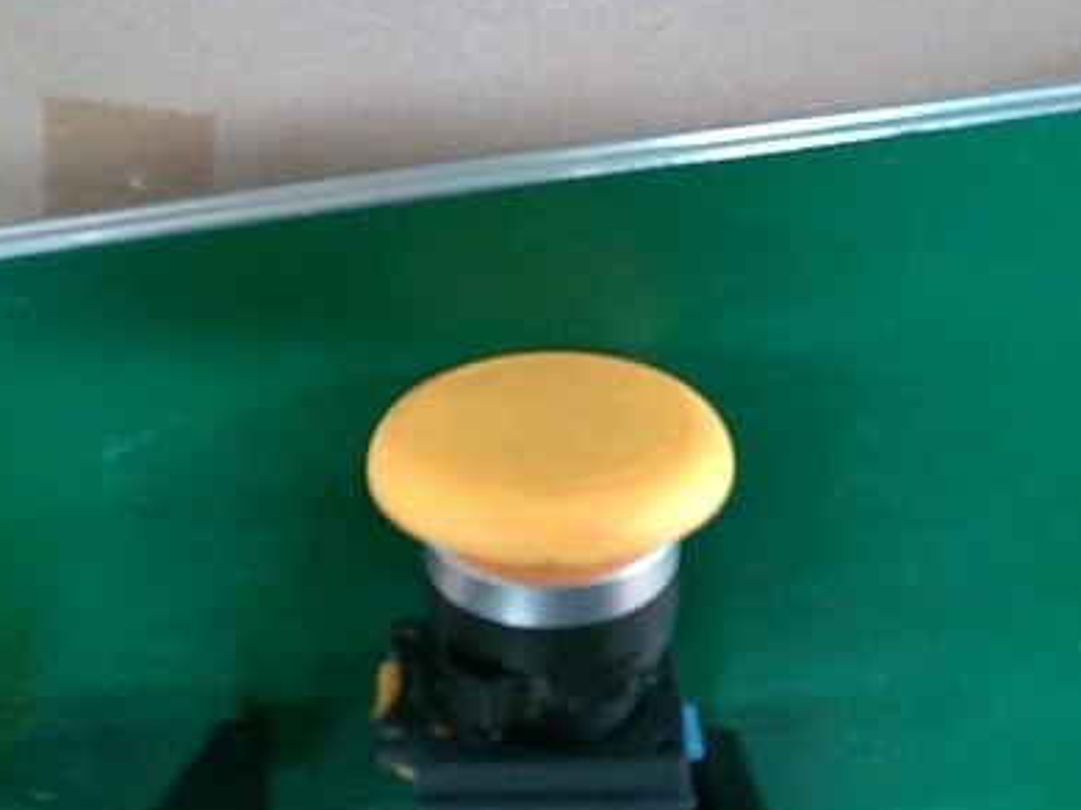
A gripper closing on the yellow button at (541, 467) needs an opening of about 1.5 inches.
